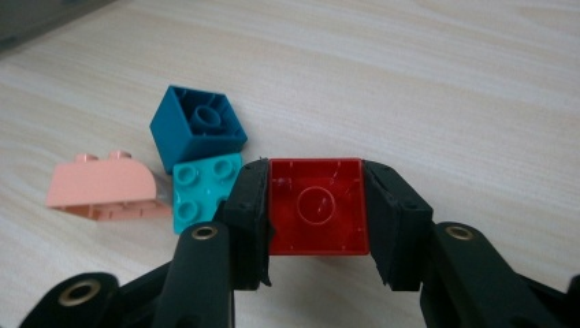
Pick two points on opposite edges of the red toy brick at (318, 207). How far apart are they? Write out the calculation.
True span ≈ 3.2 cm
Edges: (318, 159), (318, 254)
Apparent span = 254 - 159 = 95 px
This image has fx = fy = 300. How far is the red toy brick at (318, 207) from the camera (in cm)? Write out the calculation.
Depth = focal length * true span / apparent span = 300 * 3.2 / 95 = 10.1 cm
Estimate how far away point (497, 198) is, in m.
0.135
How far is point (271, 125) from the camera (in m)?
0.160
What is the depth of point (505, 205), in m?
0.133
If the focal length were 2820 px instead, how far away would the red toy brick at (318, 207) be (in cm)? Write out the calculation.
Depth = focal length * true span / apparent span = 2820 * 3.2 / 95 = 95.0 cm
